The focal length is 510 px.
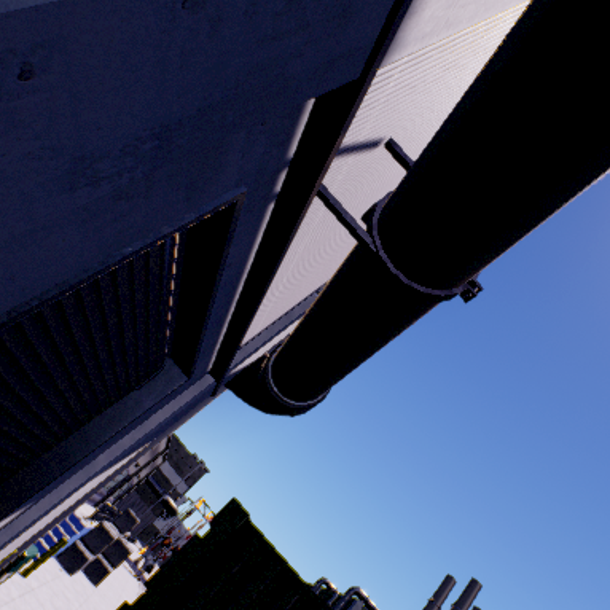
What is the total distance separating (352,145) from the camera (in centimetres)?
431

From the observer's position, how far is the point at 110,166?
77.8 inches

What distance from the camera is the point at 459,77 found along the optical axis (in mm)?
4759

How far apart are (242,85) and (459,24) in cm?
182

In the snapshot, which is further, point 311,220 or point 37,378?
point 311,220

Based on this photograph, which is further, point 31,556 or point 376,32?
point 31,556

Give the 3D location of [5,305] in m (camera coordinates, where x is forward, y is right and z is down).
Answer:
(2.79, -1.45, -0.02)

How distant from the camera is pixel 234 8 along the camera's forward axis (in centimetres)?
167

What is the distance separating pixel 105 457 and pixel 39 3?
26.1 feet

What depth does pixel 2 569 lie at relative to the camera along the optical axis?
11.6 meters

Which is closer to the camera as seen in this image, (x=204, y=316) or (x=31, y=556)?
(x=204, y=316)

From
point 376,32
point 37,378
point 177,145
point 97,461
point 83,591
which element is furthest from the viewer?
point 83,591

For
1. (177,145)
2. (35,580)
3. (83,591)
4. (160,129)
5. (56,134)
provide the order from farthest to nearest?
1. (83,591)
2. (35,580)
3. (177,145)
4. (160,129)
5. (56,134)

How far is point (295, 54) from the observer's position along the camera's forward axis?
6.99 ft

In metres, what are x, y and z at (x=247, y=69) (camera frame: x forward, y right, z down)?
(2.00, -0.22, -0.94)

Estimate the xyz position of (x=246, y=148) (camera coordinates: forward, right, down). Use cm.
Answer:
(306, -33, -94)

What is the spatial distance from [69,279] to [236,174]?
3.66 ft

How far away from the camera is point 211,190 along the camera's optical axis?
10.6 ft

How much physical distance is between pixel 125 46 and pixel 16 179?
1.81ft

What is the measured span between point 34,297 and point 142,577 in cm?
5874

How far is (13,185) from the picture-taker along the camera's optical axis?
5.71 feet

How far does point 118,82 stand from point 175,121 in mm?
375

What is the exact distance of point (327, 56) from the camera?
7.58 feet
